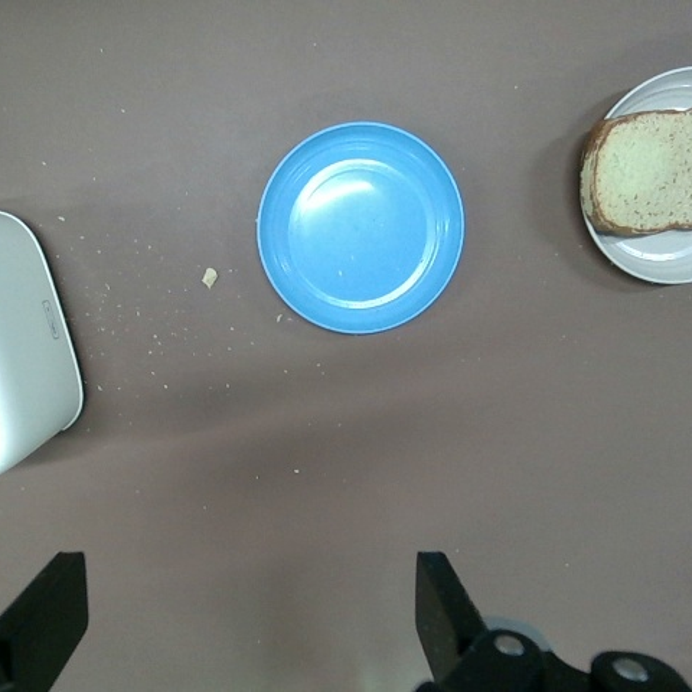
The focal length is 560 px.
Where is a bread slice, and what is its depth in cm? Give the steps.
Position in the image: (653, 162)
Edge pixels: (650, 111), (661, 231)
Apparent size = sqrt((661 - 650)^2 + (231 - 111)^2) = 121 px
Physical size ≈ 10.9 cm
Distance = focal length * physical size / apparent size = 560 * 10.9 / 121 = 50.4 cm
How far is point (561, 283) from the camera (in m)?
0.569
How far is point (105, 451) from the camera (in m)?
0.603
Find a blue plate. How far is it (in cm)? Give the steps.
Position in the image: (362, 208)
Edge pixels: (286, 302), (435, 153)
Apparent size = sqrt((435 - 286)^2 + (302 - 153)^2) = 211 px
Physical size ≈ 19.9 cm
Distance = focal length * physical size / apparent size = 560 * 19.9 / 211 = 52.8 cm
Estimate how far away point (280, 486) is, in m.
0.612
